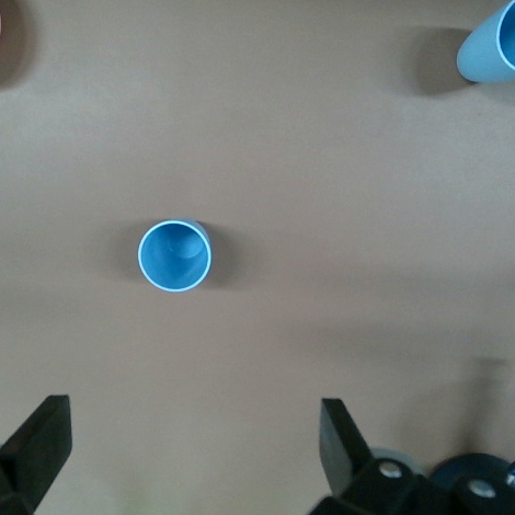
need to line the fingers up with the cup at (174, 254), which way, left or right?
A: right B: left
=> B
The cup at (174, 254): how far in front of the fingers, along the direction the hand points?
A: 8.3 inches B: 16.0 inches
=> B
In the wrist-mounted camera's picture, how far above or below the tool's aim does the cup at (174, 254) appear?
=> Up: 0.5 inches
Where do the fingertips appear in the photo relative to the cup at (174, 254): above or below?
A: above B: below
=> B
